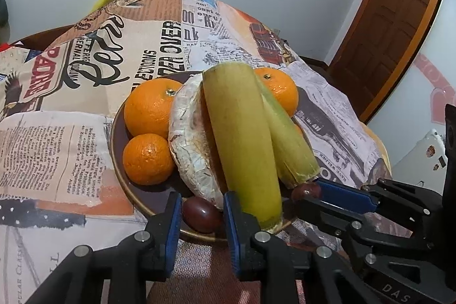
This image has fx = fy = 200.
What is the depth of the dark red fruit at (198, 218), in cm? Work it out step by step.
Actual size ≈ 2.0 cm
Opposite edges: (193, 228), (209, 201)
Apparent size = sqrt((209 - 193)^2 + (228 - 201)^2) = 31 px
Distance = focal length * actual size / apparent size = 200 * 2.0 / 31 = 12.9 cm
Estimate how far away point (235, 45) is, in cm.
38.6
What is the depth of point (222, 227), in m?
0.129
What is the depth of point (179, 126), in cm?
12.6
